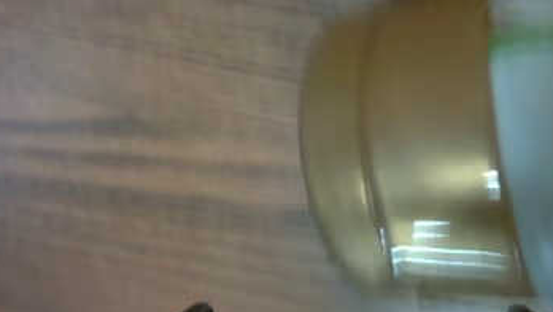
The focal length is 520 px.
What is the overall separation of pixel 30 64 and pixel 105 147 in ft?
0.10

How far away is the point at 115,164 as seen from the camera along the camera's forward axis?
16.3 centimetres

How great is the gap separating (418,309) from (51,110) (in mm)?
121

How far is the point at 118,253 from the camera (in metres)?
0.19

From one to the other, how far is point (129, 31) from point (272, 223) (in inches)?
2.43

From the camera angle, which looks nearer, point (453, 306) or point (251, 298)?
point (453, 306)

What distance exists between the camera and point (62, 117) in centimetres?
16.3

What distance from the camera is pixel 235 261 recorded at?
0.527ft

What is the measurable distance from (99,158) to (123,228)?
0.089 feet

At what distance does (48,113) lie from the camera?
0.17 m

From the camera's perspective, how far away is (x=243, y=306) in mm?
171

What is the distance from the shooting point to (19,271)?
8.99 inches

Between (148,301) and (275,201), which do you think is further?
(148,301)

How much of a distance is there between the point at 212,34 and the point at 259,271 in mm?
74

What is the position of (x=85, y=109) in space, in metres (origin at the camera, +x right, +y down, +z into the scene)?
(-0.053, -0.013, 0.156)

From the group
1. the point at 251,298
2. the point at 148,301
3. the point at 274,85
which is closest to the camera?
the point at 274,85

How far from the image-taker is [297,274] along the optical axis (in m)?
0.15

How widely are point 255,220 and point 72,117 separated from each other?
62 mm

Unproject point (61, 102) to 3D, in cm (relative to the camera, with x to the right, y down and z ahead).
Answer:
(-6.1, -1.6, 15.9)

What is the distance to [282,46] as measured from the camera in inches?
4.49

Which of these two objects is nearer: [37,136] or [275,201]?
[275,201]

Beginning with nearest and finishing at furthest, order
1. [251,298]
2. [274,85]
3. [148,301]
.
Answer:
[274,85] → [251,298] → [148,301]

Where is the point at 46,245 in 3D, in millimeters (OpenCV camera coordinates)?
(-84, 33, 207)
